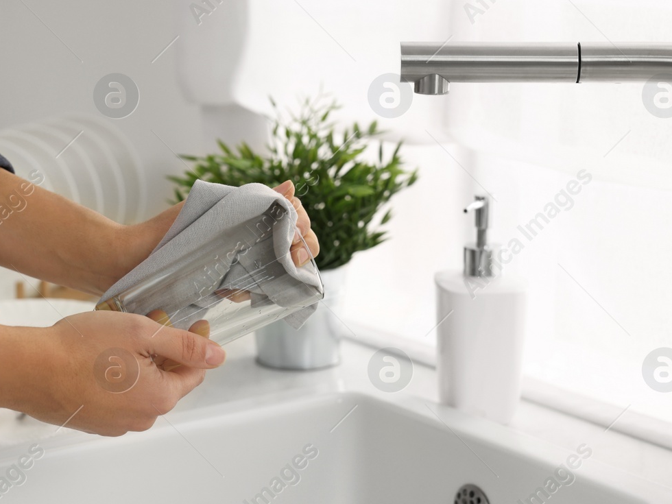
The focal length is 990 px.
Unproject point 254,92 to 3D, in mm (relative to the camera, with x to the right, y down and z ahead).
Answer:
(-114, -224, 1390)

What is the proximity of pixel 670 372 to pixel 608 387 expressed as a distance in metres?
0.07

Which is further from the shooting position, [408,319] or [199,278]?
[408,319]

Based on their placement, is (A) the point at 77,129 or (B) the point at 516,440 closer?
(B) the point at 516,440

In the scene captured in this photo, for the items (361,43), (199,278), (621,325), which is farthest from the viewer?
(361,43)

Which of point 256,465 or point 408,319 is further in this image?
point 408,319

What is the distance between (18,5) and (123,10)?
15 cm

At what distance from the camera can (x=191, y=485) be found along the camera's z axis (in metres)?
0.89

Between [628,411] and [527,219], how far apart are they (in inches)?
9.8

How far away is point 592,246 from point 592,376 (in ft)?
0.45

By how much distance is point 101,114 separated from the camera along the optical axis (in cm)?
141

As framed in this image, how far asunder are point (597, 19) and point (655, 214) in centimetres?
20

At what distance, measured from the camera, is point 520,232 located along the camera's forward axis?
112 centimetres

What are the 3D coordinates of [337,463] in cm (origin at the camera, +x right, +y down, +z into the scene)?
(0, 20, 96)

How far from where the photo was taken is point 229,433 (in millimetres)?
920

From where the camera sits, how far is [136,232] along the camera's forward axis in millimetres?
686

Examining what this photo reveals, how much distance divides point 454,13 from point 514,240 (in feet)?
0.87

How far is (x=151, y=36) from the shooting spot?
1414 mm

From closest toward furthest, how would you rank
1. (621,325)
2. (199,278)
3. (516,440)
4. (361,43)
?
(199,278)
(516,440)
(621,325)
(361,43)

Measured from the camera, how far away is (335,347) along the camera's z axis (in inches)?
43.5

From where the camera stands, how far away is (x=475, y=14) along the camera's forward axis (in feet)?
3.58

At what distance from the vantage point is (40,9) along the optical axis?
136cm

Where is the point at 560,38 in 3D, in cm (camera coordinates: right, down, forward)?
(23, -22, 102)
